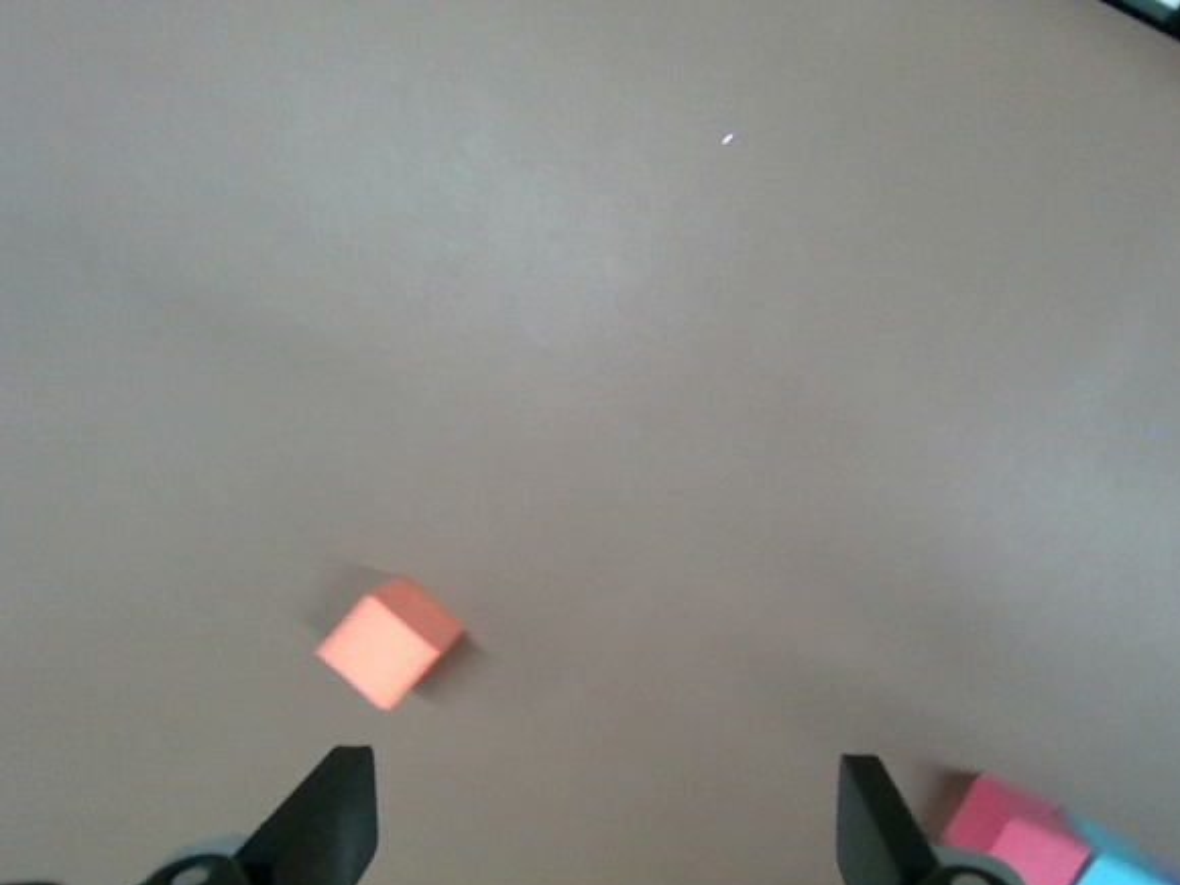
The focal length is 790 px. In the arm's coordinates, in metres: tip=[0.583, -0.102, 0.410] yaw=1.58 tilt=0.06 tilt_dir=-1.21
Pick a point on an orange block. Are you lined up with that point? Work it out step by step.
Orange block: at (395, 631)
Where the gripper would land: (678, 519)
Error right in the picture ≈ -0.195 m
Error up in the picture ≈ -0.069 m
Picture right, in the arm's axes = (cos(yaw), sin(yaw)) = (cos(1.58), sin(1.58)) = (-0.009, 1.000)
Picture up, in the arm's axes = (-sin(yaw), cos(yaw)) = (-1.000, -0.009)
Move = error right * picture right + error up * picture up = -0.195 * (-0.009, 1.000) + (-0.069) * (-1.000, -0.009) = (0.071, -0.194) m
New position = tip + move = (0.583, -0.102) + (0.071, -0.194) = (0.654, -0.296) m
Length of the move = sqrt(0.071^2 + (-0.194)^2) = 0.207 m
Lined up (within 0.02 m)? 0.207 >= 0.02, so no
